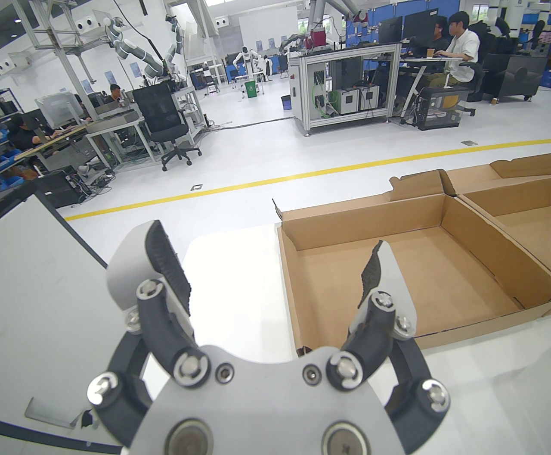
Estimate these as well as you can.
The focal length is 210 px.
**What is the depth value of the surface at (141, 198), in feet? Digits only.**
8.0

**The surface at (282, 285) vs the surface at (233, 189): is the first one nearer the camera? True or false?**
true

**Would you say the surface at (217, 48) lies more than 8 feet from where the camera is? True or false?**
true

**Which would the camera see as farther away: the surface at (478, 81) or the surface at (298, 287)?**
surface at (478, 81)

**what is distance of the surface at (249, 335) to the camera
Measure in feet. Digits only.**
1.0

